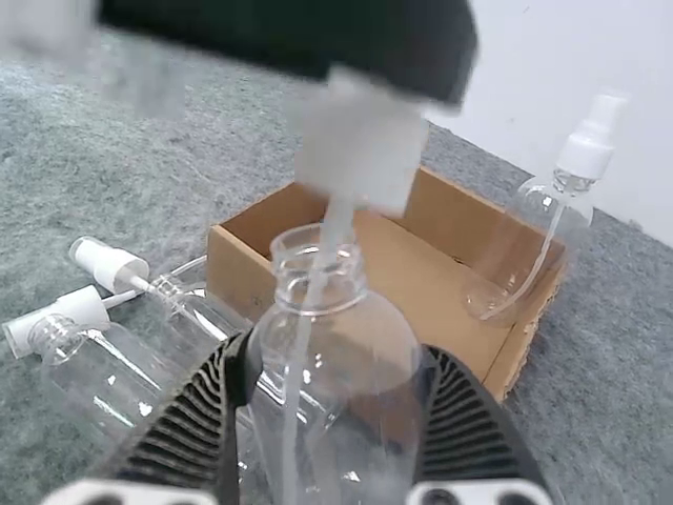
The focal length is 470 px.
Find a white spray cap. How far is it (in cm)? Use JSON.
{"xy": [587, 149], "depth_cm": 23.1}
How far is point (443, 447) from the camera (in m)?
0.088
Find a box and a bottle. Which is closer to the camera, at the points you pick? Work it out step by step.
Box: pixel (422, 253), depth ≈ 34.3 cm
Bottle: pixel (543, 226), depth ≈ 27.1 cm
Comparison: 27.1 < 34.3
Closer: bottle
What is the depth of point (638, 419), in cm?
27.5
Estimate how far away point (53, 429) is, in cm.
20.8
